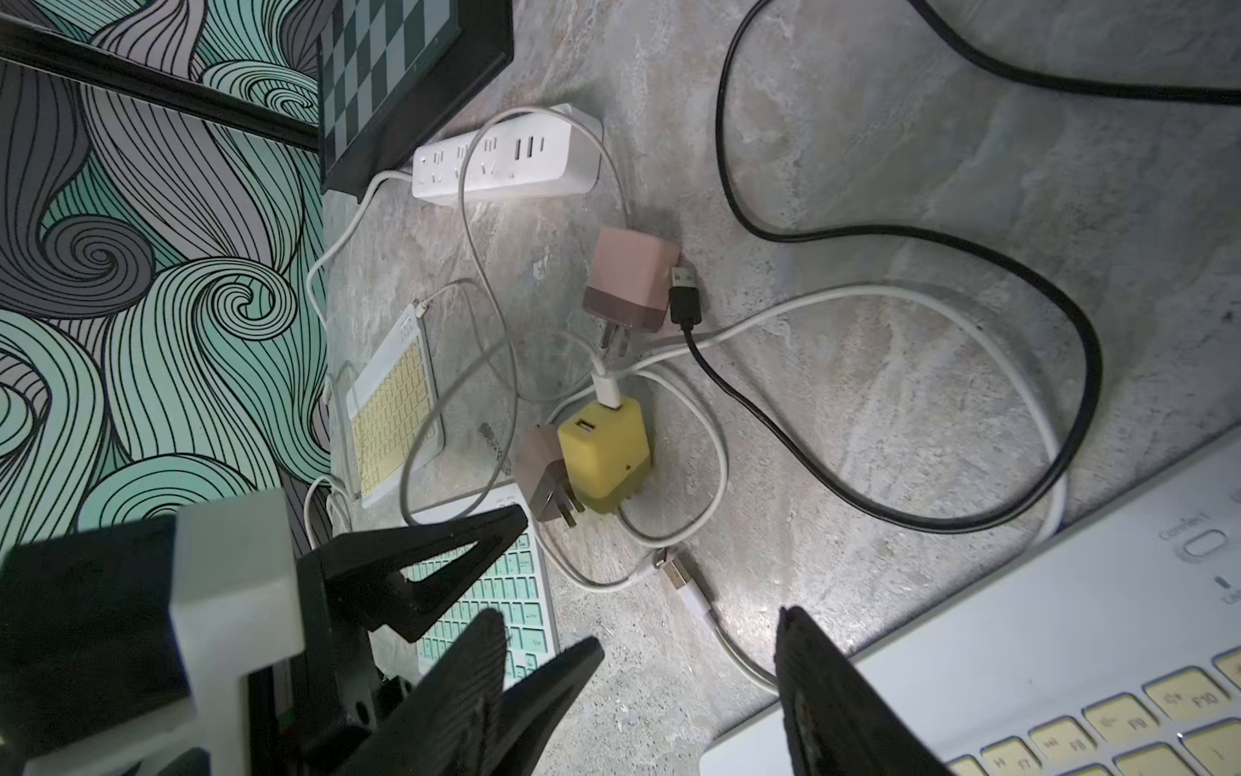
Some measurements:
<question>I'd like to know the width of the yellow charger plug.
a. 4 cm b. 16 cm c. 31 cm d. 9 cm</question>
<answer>a</answer>
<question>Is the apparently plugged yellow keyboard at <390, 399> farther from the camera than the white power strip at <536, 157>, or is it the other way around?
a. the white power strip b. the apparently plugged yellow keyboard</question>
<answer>b</answer>
